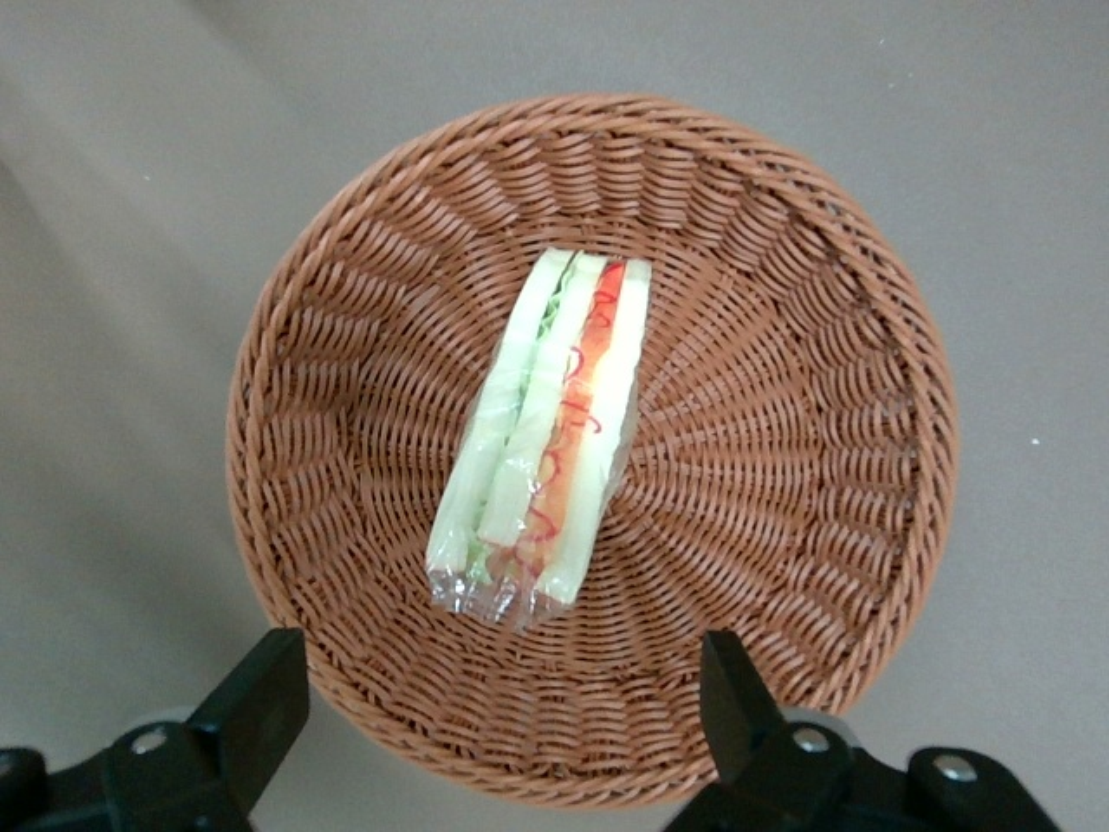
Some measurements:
Question: Do you know how wide the plastic-wrapped sandwich is (millimetres)?
Answer: 53mm

Question: If I'm looking through this camera, how far away is the plastic-wrapped sandwich (millimetres)?
Answer: 211mm

Question: Estimate the distance between the camera and the basket. (in millimetres)
Answer: 304mm

